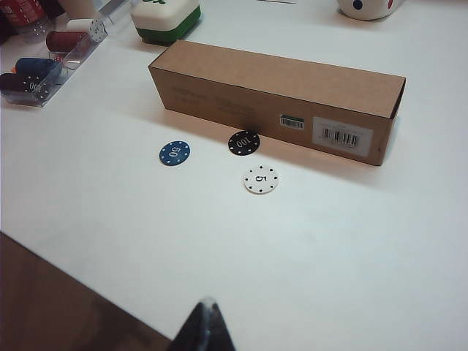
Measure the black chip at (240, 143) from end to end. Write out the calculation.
True span ≈ 3.8 cm
Edge pixels: (228, 143), (259, 143)
Span in pixels = 259 - 228 = 31 px
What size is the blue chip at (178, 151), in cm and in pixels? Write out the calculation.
True span ≈ 3.8 cm
Edge pixels: (161, 160), (189, 146)
Span in pixels = √((189 - 161)² + (160 - 146)²) = 31 px
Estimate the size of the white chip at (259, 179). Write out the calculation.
True span ≈ 3.7 cm
Edge pixels: (245, 185), (277, 174)
Span in pixels = √((277 - 245)² + (185 - 174)²) = 34 px
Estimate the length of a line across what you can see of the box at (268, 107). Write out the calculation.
True span ≈ 9.0 cm
Edge pixels: (261, 134), (281, 58)
Span in pixels = √((281 - 261)² + (134 - 58)²) = 79 px
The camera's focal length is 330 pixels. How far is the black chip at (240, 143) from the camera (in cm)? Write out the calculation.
Distance = focal length · true span / span in pixels = 330 · 3.8 / 31 = 40.5 cm
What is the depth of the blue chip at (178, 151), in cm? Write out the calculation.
Distance = focal length · true span / span in pixels = 330 · 3.8 / 31 = 40.5 cm
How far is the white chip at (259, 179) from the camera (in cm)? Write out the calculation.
Distance = focal length · true span / span in pixels = 330 · 3.7 / 34 = 35.9 cm
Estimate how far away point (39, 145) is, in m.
0.46
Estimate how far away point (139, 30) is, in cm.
57.0
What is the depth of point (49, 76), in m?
0.52
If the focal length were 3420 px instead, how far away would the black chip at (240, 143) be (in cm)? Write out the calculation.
Distance = focal length · true span / span in pixels = 3420 · 3.8 / 31 = 419.2 cm
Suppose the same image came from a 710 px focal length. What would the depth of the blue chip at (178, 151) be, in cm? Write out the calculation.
Distance = focal length · true span / span in pixels = 710 · 3.8 / 31 = 87.0 cm
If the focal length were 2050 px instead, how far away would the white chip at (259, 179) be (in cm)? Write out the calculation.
Distance = focal length · true span / span in pixels = 2050 · 3.7 / 34 = 223.1 cm
